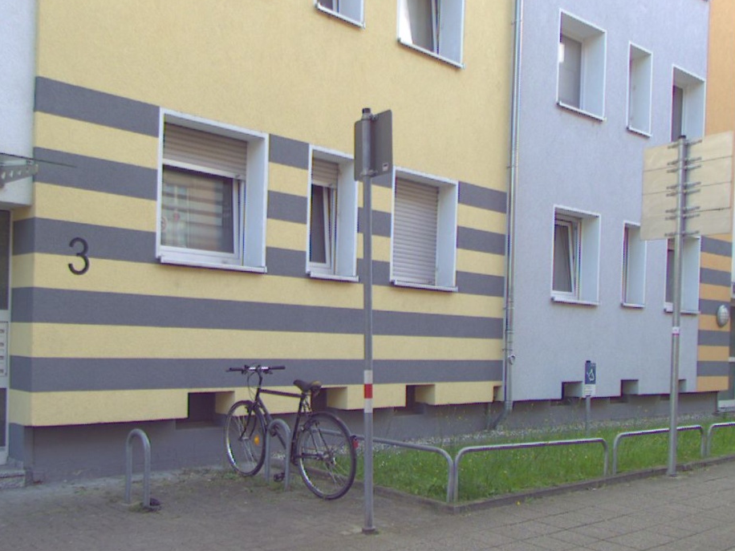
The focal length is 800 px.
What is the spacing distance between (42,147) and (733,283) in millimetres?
13654

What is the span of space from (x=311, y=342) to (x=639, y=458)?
3.86 m

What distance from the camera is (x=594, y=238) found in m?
13.0

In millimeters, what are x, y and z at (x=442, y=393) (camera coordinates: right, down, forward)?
(935, 1446, 10172)

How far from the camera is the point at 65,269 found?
649 cm

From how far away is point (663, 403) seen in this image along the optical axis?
14475mm

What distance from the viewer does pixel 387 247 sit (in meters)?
9.49

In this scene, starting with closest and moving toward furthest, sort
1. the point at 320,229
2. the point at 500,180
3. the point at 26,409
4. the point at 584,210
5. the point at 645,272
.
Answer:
1. the point at 26,409
2. the point at 320,229
3. the point at 500,180
4. the point at 584,210
5. the point at 645,272

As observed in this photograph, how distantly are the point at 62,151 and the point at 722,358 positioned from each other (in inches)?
518

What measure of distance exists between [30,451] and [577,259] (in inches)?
367

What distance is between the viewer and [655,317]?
14013 millimetres

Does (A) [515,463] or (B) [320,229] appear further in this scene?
(B) [320,229]

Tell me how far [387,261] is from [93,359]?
12.8ft

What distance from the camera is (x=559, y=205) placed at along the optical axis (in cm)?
1249

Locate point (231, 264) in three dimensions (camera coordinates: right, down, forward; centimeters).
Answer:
(-134, -10, 772)

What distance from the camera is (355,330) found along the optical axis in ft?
29.7

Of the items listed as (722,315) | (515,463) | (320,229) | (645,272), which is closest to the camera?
(515,463)

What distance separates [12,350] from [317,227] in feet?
13.1

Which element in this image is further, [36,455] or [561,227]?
[561,227]

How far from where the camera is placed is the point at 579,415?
10.6 m

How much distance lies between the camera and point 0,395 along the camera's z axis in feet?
21.4

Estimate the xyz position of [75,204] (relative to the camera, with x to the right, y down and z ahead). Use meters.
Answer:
(-2.48, -0.58, 6.59)

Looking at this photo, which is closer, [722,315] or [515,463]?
[515,463]
